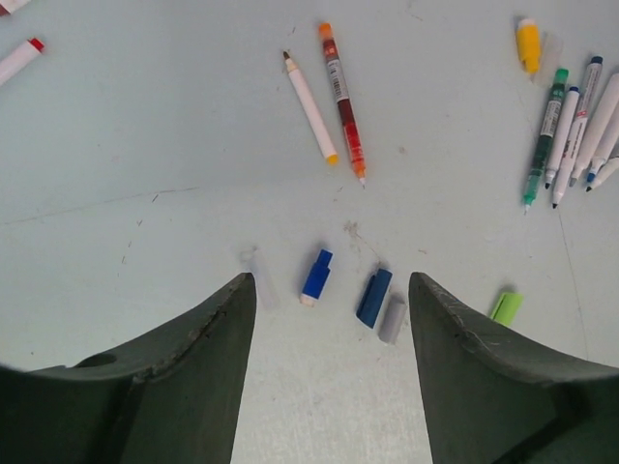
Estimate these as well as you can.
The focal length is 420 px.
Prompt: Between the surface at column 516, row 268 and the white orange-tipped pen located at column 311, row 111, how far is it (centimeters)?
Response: 19.6

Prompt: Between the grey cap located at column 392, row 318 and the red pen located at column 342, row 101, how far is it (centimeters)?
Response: 16.0

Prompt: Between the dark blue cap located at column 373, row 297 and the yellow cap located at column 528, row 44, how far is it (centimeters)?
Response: 23.2

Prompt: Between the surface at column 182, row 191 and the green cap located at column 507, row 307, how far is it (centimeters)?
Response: 25.1

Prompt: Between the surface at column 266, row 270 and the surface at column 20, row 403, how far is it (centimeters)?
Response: 24.9

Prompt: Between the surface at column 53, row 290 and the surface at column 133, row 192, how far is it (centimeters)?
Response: 8.1

